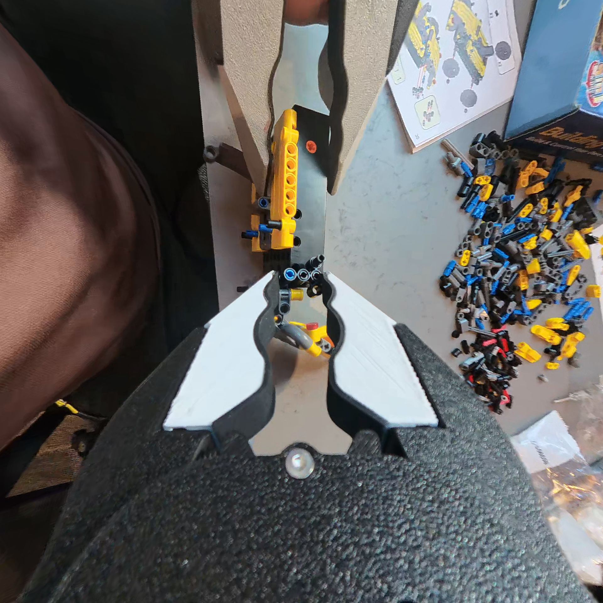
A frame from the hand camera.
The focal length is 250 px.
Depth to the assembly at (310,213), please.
Around 15.6 centimeters
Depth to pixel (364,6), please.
Around 10.8 centimeters
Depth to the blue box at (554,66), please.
Around 19.7 centimeters
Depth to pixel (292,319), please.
Around 22.7 centimeters
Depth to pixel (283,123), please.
Around 13.9 centimeters
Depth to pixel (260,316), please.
Around 10.0 centimeters
